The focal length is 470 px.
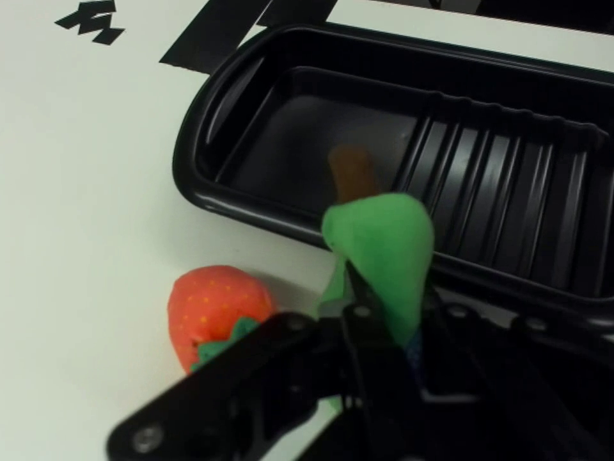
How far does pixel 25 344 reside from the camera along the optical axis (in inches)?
9.23

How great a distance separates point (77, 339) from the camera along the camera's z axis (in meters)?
0.233

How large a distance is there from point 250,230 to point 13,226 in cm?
14.3

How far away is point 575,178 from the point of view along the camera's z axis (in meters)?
0.253

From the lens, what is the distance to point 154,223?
10.37 inches

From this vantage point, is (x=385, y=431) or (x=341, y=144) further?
(x=341, y=144)

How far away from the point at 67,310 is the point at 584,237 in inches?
10.39

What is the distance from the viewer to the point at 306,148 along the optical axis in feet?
0.921

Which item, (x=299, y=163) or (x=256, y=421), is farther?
(x=299, y=163)

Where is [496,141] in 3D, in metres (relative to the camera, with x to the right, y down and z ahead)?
(0.107, -0.050, 0.270)

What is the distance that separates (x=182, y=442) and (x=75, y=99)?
304mm

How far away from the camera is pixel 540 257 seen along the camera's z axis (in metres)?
0.231

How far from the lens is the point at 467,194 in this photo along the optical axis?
25.4 centimetres

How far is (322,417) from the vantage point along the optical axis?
0.663 feet

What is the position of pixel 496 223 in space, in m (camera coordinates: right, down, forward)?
(0.097, -0.004, 0.243)

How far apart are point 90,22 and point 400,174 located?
0.907ft

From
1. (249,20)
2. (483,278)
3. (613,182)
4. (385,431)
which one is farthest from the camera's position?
(249,20)

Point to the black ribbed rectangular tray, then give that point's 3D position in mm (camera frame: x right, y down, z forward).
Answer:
(259, 214), at (-22, -8, 222)
